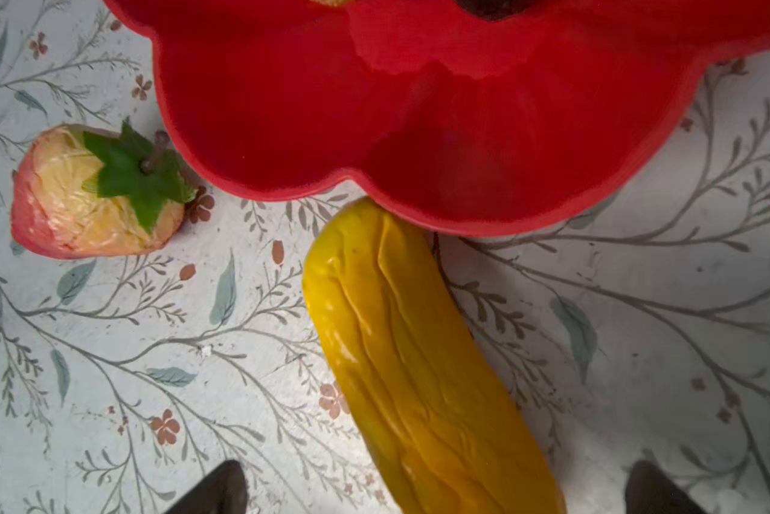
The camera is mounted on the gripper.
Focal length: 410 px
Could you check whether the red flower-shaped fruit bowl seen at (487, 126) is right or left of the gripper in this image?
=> Right
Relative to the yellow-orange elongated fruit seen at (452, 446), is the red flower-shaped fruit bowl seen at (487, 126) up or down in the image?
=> Up
